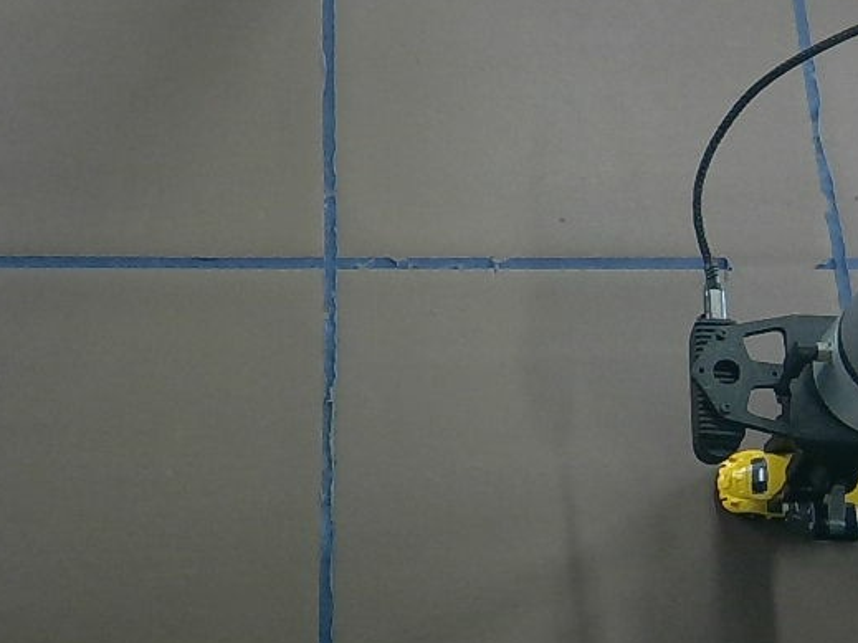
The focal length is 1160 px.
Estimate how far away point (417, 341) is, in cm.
87.7
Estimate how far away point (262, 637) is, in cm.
79.5
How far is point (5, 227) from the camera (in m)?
0.90
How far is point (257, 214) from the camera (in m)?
0.91
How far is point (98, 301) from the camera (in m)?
0.89
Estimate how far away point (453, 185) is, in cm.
92.7
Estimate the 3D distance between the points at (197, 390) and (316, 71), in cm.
29.8
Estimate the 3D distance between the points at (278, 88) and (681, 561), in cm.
49.3
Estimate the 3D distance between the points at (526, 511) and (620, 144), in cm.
32.2
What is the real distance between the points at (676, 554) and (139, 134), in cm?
53.1
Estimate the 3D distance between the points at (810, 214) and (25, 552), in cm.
65.5
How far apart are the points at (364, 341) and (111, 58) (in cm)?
33.6
